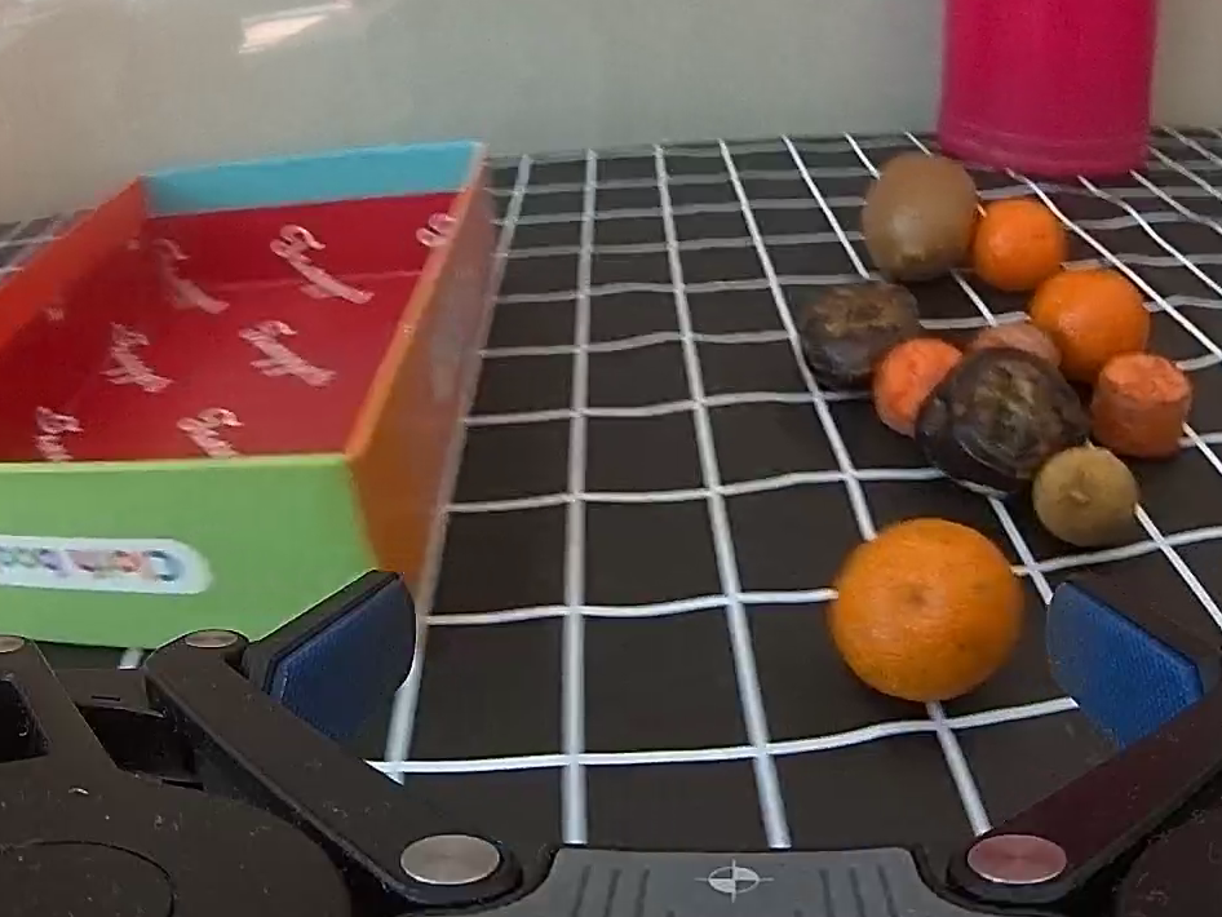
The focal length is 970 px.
depth at the dark wrinkled fruit near [996, 421]: 25 cm
the orange near [925, 614] width, estimated: 4 cm
the orange near [925, 614] camera distance: 18 cm
the dark wrinkled fruit near [996, 421] breadth: 4 cm
